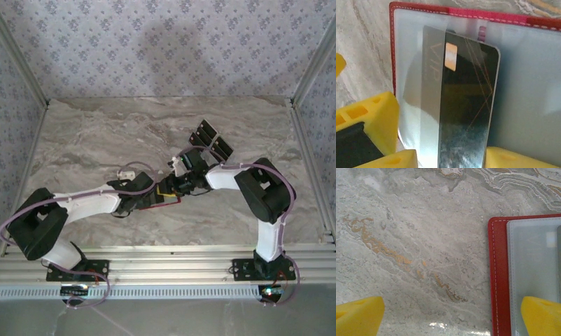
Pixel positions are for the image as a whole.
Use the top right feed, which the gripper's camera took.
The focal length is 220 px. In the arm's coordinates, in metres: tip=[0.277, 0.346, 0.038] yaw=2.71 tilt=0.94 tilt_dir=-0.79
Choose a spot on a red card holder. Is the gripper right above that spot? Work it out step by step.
Red card holder: pixel (493, 15)
Where the gripper would land: (471, 149)
Error right in the picture ≈ 0.007 m
Error up in the picture ≈ 0.059 m
Picture right, in the arm's axes = (cos(yaw), sin(yaw)) = (cos(2.71), sin(2.71)) = (-0.908, 0.418)
Picture up, in the arm's axes = (-sin(yaw), cos(yaw)) = (-0.418, -0.908)
Move = error right · picture right + error up · picture up = 0.007 · (-0.908, 0.418) + 0.059 · (-0.418, -0.908) = (-0.031, -0.051) m
New position = tip + move = (0.277, 0.346) + (-0.031, -0.051) = (0.246, 0.295) m
Distance to move = √((-0.031)² + (-0.051)²) = 0.060 m
Lined up (within 0.02 m)? 0.060 ≥ 0.02, so no
